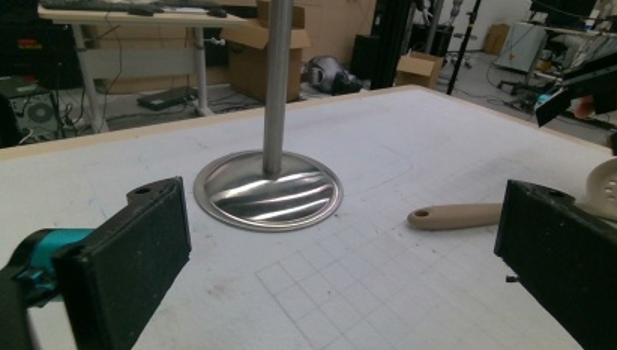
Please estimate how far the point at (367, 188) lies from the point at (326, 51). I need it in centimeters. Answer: It comes to 308.0 cm.
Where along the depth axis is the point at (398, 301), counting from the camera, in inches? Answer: About 9.0 in from the camera.
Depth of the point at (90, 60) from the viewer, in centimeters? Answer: Roughly 170.2 cm from the viewpoint.
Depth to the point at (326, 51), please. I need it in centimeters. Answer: Around 318.0 cm.
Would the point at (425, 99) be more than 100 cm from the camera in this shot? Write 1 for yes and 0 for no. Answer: 0
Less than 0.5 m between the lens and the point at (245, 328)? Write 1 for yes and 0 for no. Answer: 1
